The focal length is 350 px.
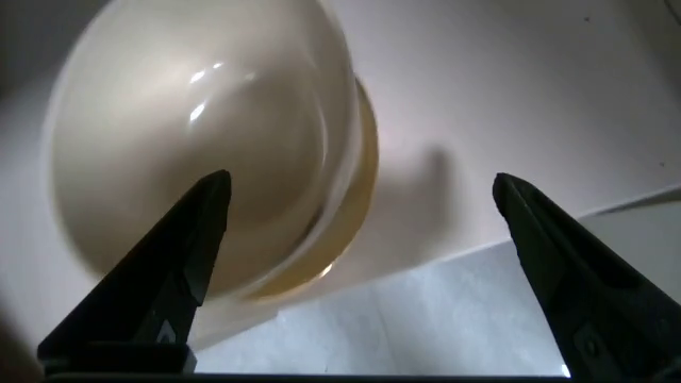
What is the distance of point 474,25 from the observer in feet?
0.60

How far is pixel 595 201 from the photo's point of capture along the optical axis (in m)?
0.15

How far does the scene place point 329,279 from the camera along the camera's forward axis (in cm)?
18.9

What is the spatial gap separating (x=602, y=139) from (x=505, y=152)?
4.0 centimetres

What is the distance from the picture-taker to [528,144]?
16.6 cm

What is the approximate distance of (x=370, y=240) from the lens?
0.18 meters

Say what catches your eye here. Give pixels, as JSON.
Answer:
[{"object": "bowl", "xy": [202, 149]}]

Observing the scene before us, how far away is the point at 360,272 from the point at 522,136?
0.10 m

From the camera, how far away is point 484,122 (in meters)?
0.17

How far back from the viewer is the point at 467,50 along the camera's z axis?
0.18 metres

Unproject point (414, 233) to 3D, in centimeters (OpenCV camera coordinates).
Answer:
(3.8, 2.2, 17.9)

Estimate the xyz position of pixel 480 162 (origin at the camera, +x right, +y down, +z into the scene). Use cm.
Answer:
(6.9, -1.4, 17.2)

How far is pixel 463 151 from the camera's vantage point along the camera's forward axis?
17.6 cm

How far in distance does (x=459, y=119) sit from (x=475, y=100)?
0.49 inches
